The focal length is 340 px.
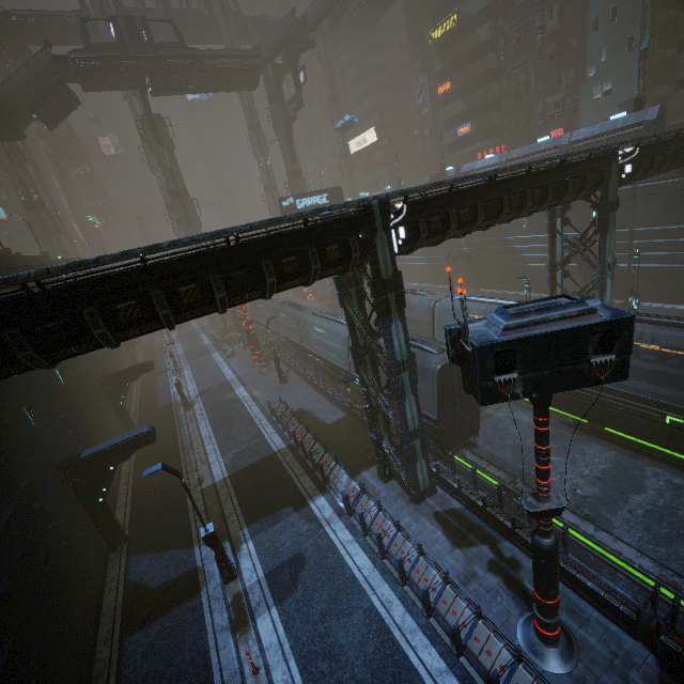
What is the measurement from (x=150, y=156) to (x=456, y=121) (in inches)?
1706

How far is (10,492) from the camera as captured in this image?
11.1 metres

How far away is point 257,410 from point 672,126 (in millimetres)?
46491

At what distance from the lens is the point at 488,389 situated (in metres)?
6.16

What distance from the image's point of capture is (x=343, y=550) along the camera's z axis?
13172 mm

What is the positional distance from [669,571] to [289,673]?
39.0ft

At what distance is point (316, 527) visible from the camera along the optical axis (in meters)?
14.5

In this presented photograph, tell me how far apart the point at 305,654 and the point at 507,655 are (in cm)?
571

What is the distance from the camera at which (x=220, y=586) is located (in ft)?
42.5

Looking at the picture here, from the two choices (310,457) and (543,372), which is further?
(310,457)

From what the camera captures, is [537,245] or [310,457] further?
[537,245]

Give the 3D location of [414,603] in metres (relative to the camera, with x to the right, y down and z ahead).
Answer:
(2.30, 8.34, 10.91)

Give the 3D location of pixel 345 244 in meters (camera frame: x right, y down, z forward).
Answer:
(0.11, -2.83, 9.91)

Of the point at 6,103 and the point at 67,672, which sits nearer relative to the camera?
the point at 67,672

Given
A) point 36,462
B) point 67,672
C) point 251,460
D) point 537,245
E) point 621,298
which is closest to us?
point 67,672

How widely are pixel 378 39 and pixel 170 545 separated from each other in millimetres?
77495

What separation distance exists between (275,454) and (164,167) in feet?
126

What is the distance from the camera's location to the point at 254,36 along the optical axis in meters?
42.2

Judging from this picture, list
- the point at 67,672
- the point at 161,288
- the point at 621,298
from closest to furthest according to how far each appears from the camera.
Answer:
the point at 161,288 < the point at 67,672 < the point at 621,298

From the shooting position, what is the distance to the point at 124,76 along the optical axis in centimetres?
3391

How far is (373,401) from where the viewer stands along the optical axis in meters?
15.4

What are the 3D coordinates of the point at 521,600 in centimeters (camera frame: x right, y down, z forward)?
(542, 781, 1035)

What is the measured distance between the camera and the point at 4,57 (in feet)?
147
